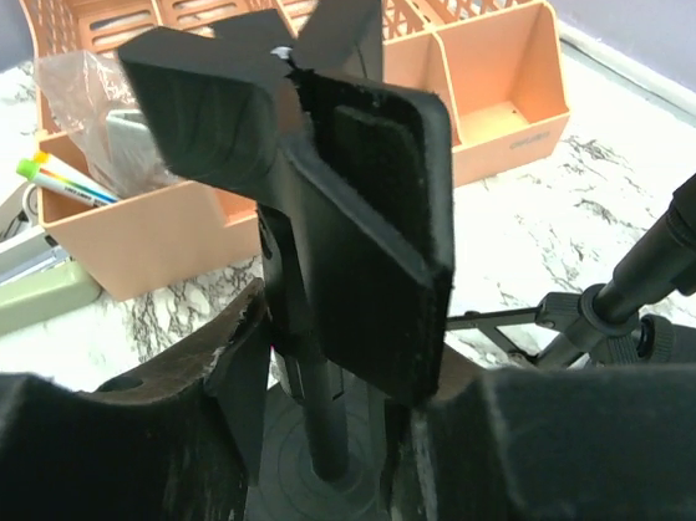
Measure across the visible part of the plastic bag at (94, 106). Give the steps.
True span ≈ 7.3 cm
Opposite edges: (66, 54), (140, 192)
Span in the image = √((140 − 66)² + (192 − 54)²) = 157 px
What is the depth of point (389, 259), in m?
0.064
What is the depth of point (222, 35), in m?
0.096
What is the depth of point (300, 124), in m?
0.070
